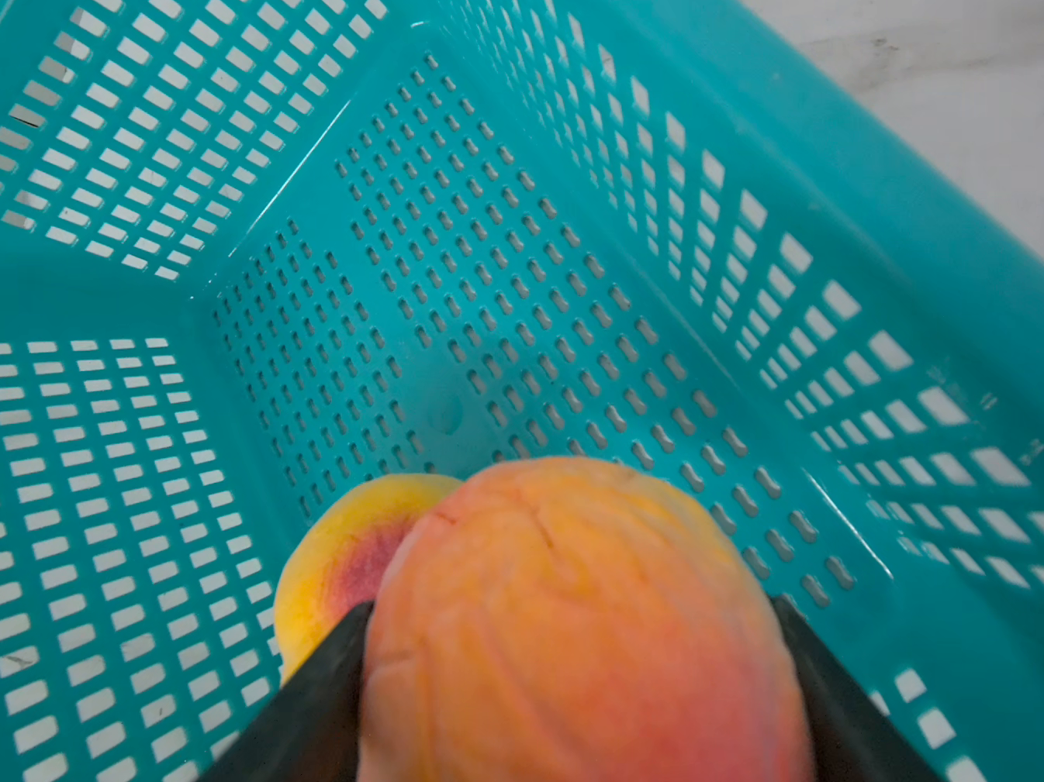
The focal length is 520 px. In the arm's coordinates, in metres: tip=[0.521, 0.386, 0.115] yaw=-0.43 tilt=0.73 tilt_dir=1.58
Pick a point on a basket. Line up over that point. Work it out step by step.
Basket: at (1013, 255)
Where the gripper would land: (573, 631)
Offset right in the picture ≈ 0.066 m
Offset up in the picture ≈ 0.053 m
Picture right, in the arm's axes = (cos(yaw), sin(yaw)) = (cos(-0.43), sin(-0.43)) = (0.909, -0.417)
Picture up, in the arm's axes = (-sin(yaw), cos(yaw)) = (0.417, 0.909)
Move = offset right × picture right + offset up × picture up = 0.066 × (0.909, -0.417) + 0.053 × (0.417, 0.909) = (0.082, 0.021) m
New position = tip + move = (0.521, 0.386) + (0.082, 0.021) = (0.603, 0.407) m
Distance to move = √(0.082² + 0.021²) = 0.085 m
Lined up before moving (within 0.02 m)? 0.085 ≥ 0.02, so no
